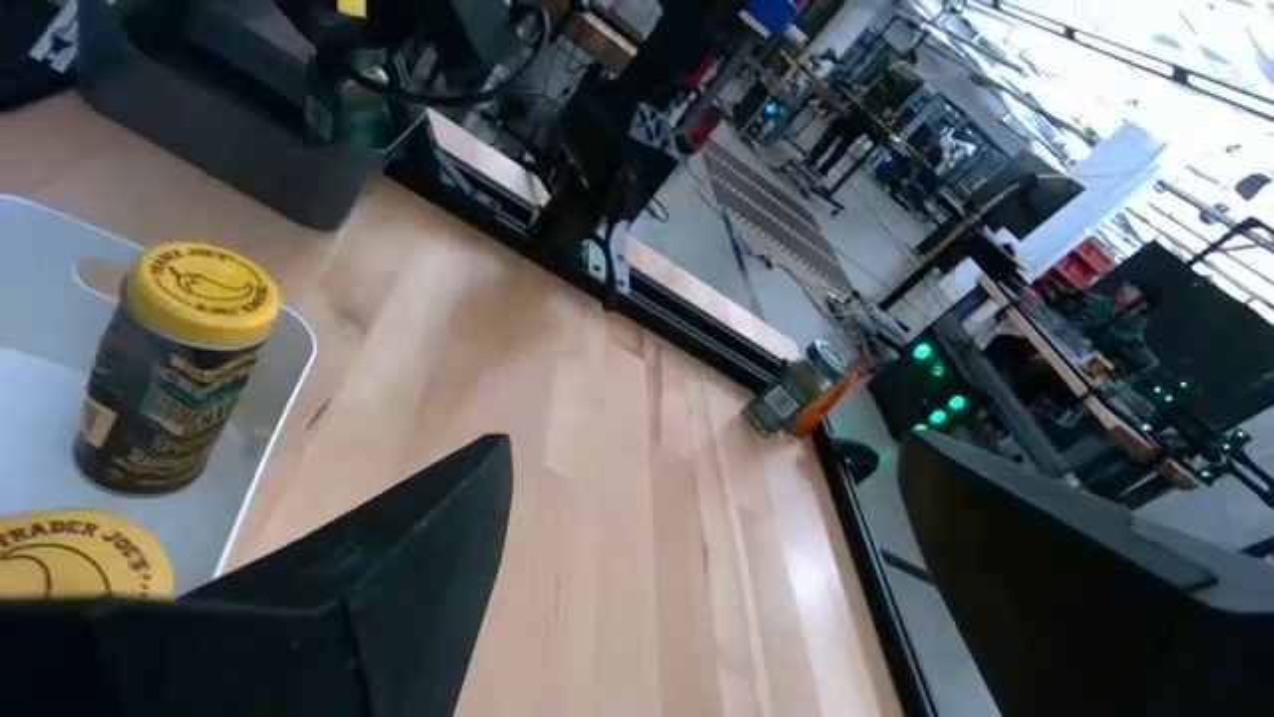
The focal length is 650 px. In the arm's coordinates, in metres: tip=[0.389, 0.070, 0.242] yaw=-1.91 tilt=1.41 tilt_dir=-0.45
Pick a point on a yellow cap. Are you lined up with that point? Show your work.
Yellow cap: pixel (202, 295)
Where the gripper would land, going straight down: below the picture
Error right in the picture ≈ -0.121 m
Error up in the picture ≈ 0.129 m
Picture right, in the arm's axes = (cos(yaw), sin(yaw)) = (cos(-1.91), sin(-1.91)) = (-0.333, -0.943)
Picture up, in the arm's axes = (-sin(yaw), cos(yaw)) = (0.943, -0.333)
Move = error right × picture right + error up × picture up = -0.121 × (-0.333, -0.943) + 0.129 × (0.943, -0.333) = (0.162, 0.071) m
New position = tip + move = (0.389, 0.070) + (0.162, 0.071) = (0.551, 0.141) m
Length of the move = √(0.162² + 0.071²) = 0.177 m
Lined up (within 0.02 m)? 0.177 ≥ 0.02, so no
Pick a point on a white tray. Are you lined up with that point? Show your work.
White tray: pixel (54, 315)
Where the gripper would land, going straight down: below the picture
Error right in the picture ≈ -0.184 m
Error up in the picture ≈ 0.167 m
Picture right, in the arm's axes = (cos(yaw), sin(yaw)) = (cos(-1.91), sin(-1.91)) = (-0.333, -0.943)
Picture up, in the arm's axes = (-sin(yaw), cos(yaw)) = (0.943, -0.333)
Move = error right × picture right + error up × picture up = -0.184 × (-0.333, -0.943) + 0.167 × (0.943, -0.333) = (0.219, 0.118) m
New position = tip + move = (0.389, 0.070) + (0.219, 0.118) = (0.608, 0.188) m
Length of the move = √(0.219² + 0.118²) = 0.249 m
Lined up (within 0.02 m)? 0.249 ≥ 0.02, so no
